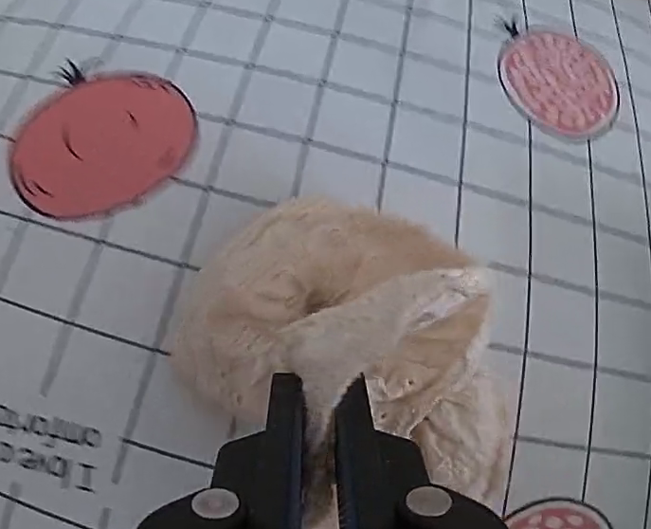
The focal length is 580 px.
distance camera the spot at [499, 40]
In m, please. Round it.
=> ~0.25 m.
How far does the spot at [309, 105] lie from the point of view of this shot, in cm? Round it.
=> ~21 cm.
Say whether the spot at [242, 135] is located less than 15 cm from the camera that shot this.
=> No.
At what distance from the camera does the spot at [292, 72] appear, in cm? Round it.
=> ~22 cm.
